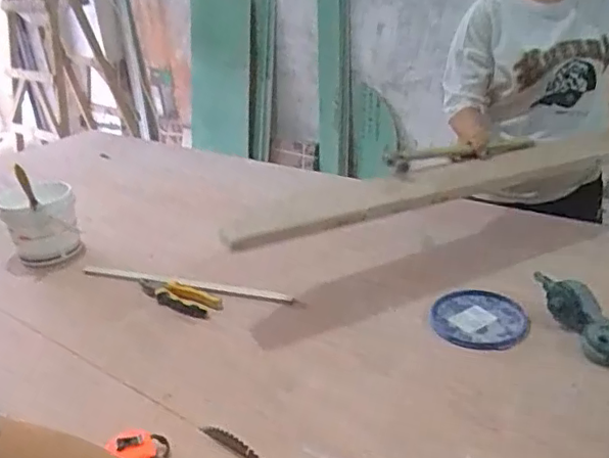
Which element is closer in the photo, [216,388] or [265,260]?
[216,388]

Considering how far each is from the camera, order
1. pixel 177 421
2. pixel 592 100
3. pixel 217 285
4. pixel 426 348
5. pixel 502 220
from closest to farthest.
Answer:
pixel 177 421 < pixel 426 348 < pixel 217 285 < pixel 502 220 < pixel 592 100

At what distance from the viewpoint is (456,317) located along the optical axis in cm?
101.7

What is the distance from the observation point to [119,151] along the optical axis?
6.252 feet

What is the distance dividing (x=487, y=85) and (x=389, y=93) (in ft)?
3.415

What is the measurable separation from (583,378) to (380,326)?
0.316m

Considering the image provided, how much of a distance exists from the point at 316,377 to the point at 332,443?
127 millimetres

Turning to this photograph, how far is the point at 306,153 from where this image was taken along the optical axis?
9.018 ft

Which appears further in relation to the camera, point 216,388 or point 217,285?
point 217,285

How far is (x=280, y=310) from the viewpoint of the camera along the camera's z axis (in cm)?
106.8

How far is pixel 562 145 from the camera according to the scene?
129.4 cm

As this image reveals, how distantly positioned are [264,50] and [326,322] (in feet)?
5.746

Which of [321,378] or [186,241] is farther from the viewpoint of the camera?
[186,241]

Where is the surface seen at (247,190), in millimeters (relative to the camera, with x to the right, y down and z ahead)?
(-146, -98, 1540)

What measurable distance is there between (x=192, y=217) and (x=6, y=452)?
3.440ft

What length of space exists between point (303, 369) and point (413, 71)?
1.854 m

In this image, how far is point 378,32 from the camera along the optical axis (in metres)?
2.525

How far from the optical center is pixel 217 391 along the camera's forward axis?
0.886 m

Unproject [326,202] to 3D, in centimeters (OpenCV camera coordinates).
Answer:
(4.9, -5.8, 134.6)

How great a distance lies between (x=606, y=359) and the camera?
2.903 ft

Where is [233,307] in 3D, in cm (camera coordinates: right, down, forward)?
(-12.9, 14.2, 108.2)

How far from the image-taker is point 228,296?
1.103 m

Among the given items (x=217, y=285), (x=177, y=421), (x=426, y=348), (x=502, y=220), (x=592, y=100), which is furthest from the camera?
(x=592, y=100)
